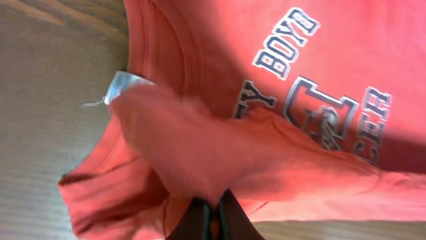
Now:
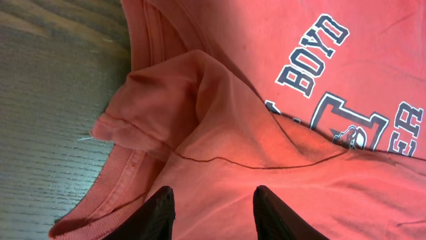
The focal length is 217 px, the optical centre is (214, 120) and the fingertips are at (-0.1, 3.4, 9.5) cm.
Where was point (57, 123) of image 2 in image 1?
[72, 97]
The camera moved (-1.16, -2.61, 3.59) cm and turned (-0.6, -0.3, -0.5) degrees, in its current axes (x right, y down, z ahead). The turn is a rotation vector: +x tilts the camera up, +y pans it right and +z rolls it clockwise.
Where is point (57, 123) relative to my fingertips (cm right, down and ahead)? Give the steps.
Same point in image 1: (72, 97)
Lens distortion: small
With the camera's turn undone = (72, 97) rotated by (0.6, 0.3, 0.5) degrees = (74, 94)
Parallax in y = 94 - 123 = -29 px
Pixels from centre = 94 - 120 = -26 px
Depth = (focal length * move down - pixels from centre * move ahead) / parallax = (217 * (-2.61) - (-26) * 3.59) / (-29) = (-566.37 - (-93.34)) / (-29) = -473.03 / (-29) = 16.3 cm
Right of the camera ≈ -12.0 cm
Down from the camera ≈ 0.2 cm
From the fingertips = (right, down, depth) - fingertips = (-12.0, 0.2, 16.3) - (-0.1, 3.4, 9.5) = (-11.9, -3.2, 6.8) cm
Is that point where the fingertips would close? no
